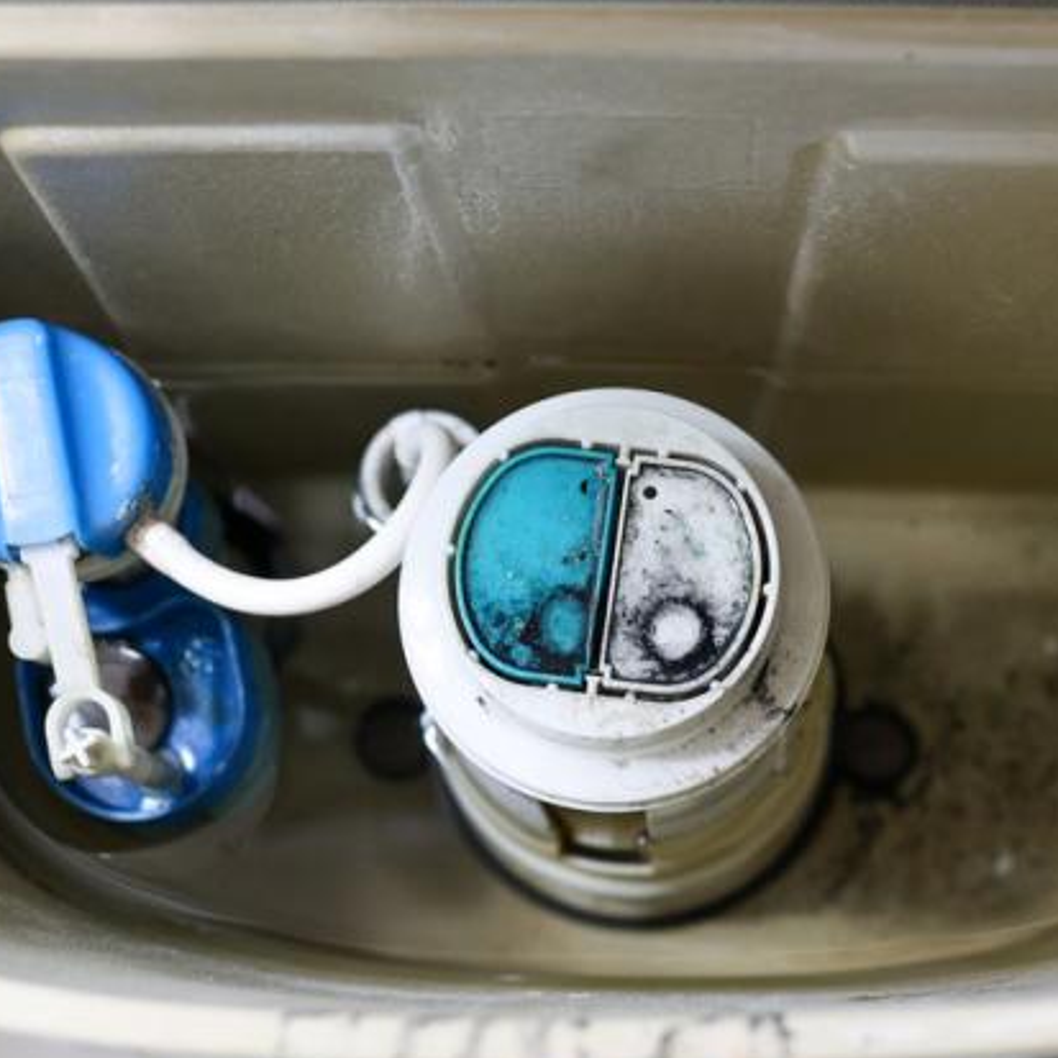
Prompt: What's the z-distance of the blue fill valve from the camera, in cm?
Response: 40.0 cm.

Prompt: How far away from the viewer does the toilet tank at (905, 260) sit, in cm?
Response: 41.3 cm.

